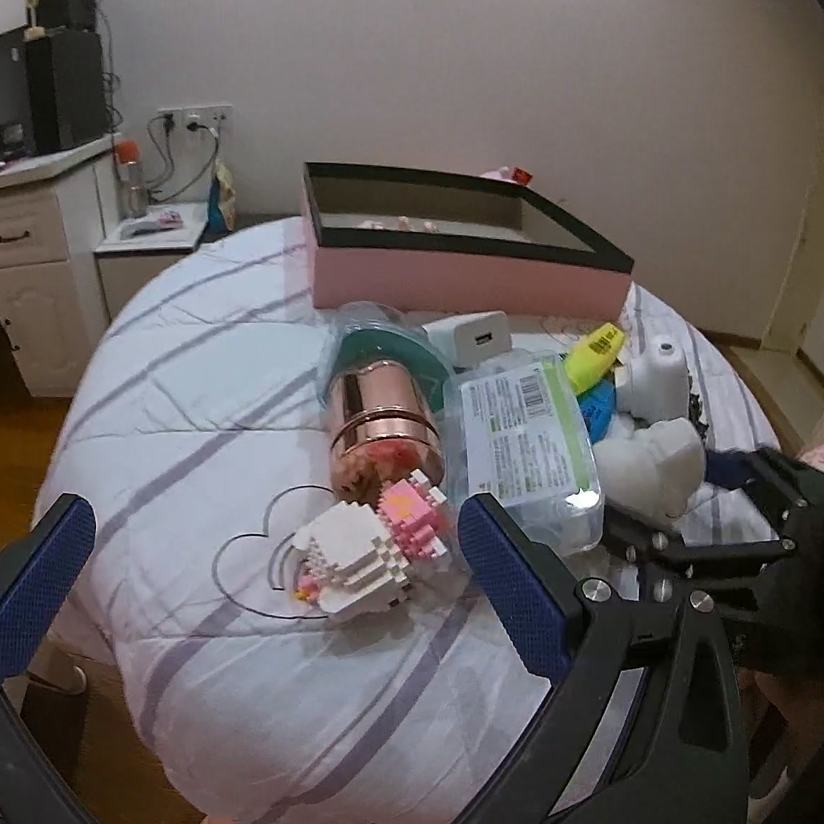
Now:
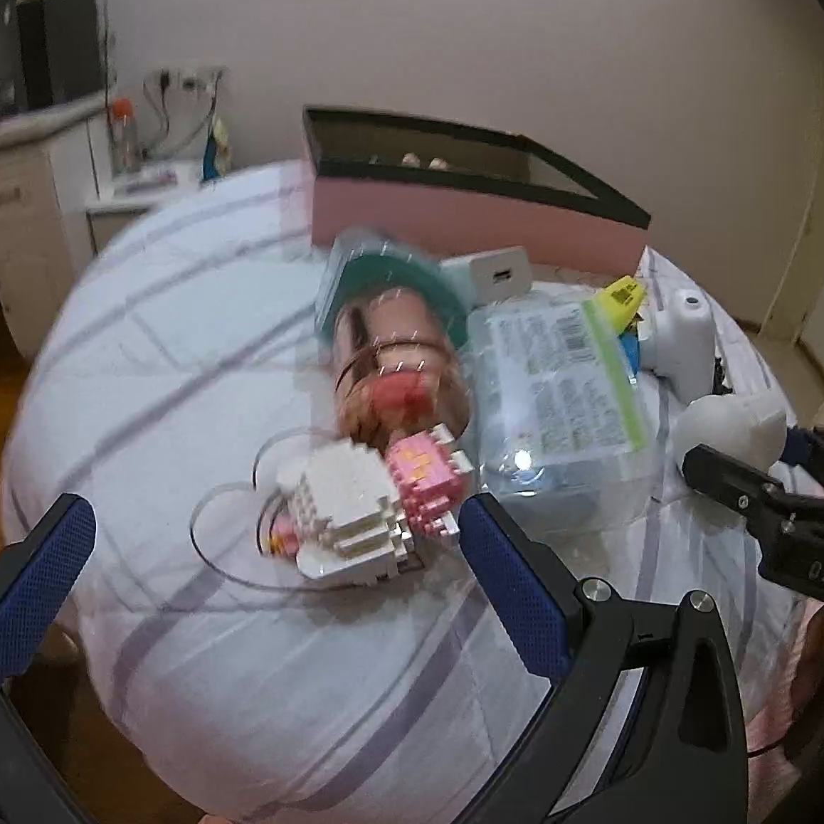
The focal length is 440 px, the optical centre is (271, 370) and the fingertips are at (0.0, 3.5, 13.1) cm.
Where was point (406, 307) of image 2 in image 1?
[393, 375]
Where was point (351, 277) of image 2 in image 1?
[346, 349]
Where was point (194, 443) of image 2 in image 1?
[214, 496]
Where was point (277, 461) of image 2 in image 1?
[285, 511]
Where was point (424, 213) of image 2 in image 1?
[417, 274]
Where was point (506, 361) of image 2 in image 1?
[474, 421]
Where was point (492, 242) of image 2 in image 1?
[481, 298]
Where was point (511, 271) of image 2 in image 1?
[491, 334]
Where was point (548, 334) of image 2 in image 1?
[511, 393]
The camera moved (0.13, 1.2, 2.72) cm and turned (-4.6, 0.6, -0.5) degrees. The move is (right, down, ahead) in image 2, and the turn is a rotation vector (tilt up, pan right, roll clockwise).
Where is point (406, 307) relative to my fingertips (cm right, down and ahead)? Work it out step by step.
Same point in image 1: (393, 375)
Lens distortion: too large to triangulate
Estimated depth: about 15.1 cm
Right of the camera: about 4.8 cm
Down from the camera: about -2.3 cm
Offset = (right, down, depth) - fingertips = (4.8, -2.3, 15.1) - (0.0, 3.5, 13.1) = (4.8, -5.8, 2.0) cm
Between the fingers? no
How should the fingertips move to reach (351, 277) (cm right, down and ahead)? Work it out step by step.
Same point in image 1: (346, 349)
Lens distortion: too large to triangulate
Estimated depth: about 16.4 cm
Right of the camera = (x - centre x) * depth / focal length = (351 - 271) * 16.4 / 440 = 3.0 cm
Down from the camera = (y - centre y) * depth / focal length = (277 - 370) * 16.4 / 440 = -3.5 cm
Offset = (right, down, depth) - fingertips = (3.0, -3.5, 16.4) - (0.0, 3.5, 13.1) = (3.0, -7.0, 3.3) cm
Between the fingers? no
